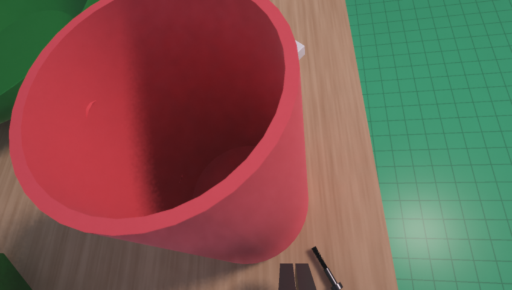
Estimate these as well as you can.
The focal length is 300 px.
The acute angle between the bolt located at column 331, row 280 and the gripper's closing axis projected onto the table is 62 deg.
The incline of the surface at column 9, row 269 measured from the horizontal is 90 deg.
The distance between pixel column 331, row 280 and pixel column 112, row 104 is 123 millimeters.
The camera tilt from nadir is 26 deg.
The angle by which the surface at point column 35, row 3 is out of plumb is 66 deg.
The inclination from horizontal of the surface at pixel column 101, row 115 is 90 deg.
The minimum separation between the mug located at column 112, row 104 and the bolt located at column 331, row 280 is 9 millimeters.
